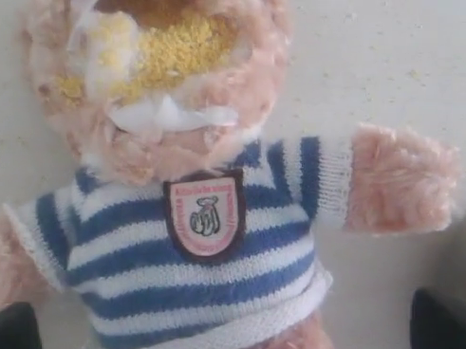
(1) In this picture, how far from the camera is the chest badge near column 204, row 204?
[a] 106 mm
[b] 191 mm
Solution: [b]
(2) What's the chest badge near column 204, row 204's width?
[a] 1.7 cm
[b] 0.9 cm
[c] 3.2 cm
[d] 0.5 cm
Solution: [c]
